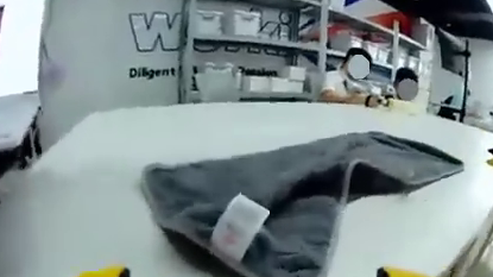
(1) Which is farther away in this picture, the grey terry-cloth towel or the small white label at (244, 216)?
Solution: The grey terry-cloth towel.
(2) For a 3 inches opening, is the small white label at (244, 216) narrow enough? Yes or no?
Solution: Yes.
